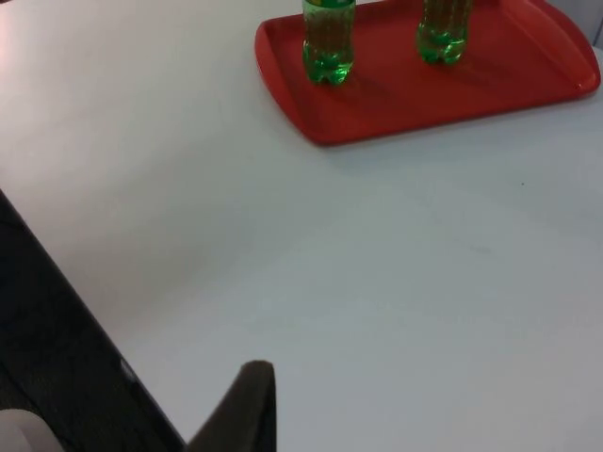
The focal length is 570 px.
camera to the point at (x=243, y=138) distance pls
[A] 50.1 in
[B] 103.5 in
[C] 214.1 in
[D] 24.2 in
[D]

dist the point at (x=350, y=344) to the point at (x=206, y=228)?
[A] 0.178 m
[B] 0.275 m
[A]

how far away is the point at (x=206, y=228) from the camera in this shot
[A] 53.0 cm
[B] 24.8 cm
[A]

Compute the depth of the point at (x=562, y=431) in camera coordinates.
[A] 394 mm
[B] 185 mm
[A]

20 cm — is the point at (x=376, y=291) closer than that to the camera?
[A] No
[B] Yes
[A]

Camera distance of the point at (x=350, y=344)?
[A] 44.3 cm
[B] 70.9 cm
[A]

